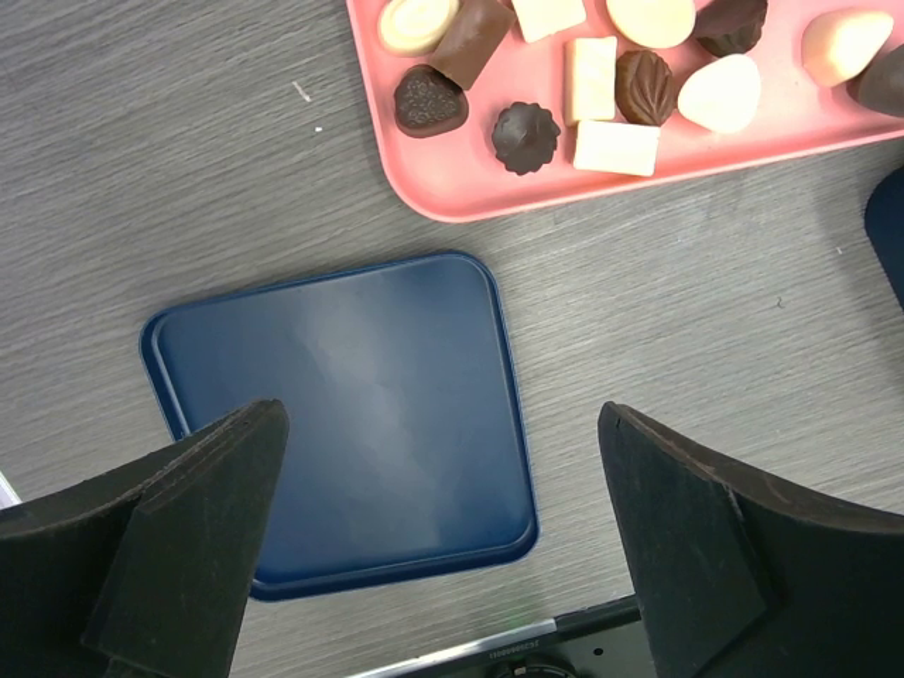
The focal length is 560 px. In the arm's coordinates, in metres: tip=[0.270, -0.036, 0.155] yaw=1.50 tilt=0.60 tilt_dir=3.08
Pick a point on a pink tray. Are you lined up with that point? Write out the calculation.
Pink tray: pixel (447, 175)
Where the gripper would land, going straight down: (445, 303)
Error right in the image ≈ 0.002 m
Error up in the image ≈ 0.062 m
Image right, in the arm's axes = (cos(yaw), sin(yaw)) = (cos(1.50), sin(1.50)) = (0.071, 0.997)
Image up, in the arm's axes = (-sin(yaw), cos(yaw)) = (-0.997, 0.071)
Move = error right × image right + error up × image up = 0.002 × (0.071, 0.997) + 0.062 × (-0.997, 0.071) = (-0.062, 0.006) m
Target = tip + move = (0.270, -0.036) + (-0.062, 0.006) = (0.208, -0.030) m
Length of the move = √((-0.062)² + 0.006²) = 0.062 m
Lined up (within 0.02 m)? 0.062 ≥ 0.02, so no
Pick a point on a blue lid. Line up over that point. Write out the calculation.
Blue lid: pixel (384, 359)
Where the gripper would land, going straight down: (445, 303)
Error right in the image ≈ -0.032 m
Error up in the image ≈ -0.030 m
Image right, in the arm's axes = (cos(yaw), sin(yaw)) = (cos(1.50), sin(1.50)) = (0.071, 0.997)
Image up, in the arm's axes = (-sin(yaw), cos(yaw)) = (-0.997, 0.071)
Move = error right × image right + error up × image up = -0.032 × (0.071, 0.997) + (-0.030) × (-0.997, 0.071) = (0.028, -0.034) m
Target = tip + move = (0.270, -0.036) + (0.028, -0.034) = (0.298, -0.070) m
Length of the move = √(0.028² + (-0.034)²) = 0.044 m
Lined up to begin with (within 0.02 m)? 0.044 ≥ 0.02, so no
